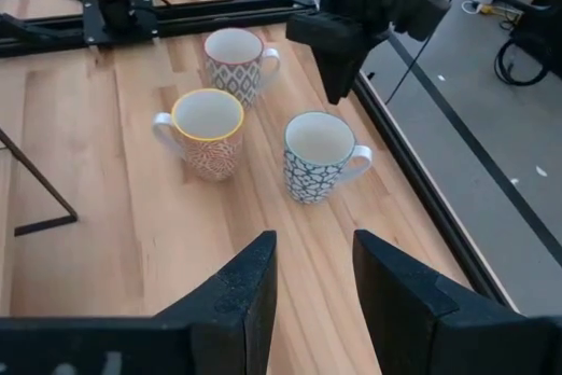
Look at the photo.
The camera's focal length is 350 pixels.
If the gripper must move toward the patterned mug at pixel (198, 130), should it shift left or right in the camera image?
left

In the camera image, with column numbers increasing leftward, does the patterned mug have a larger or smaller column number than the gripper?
larger

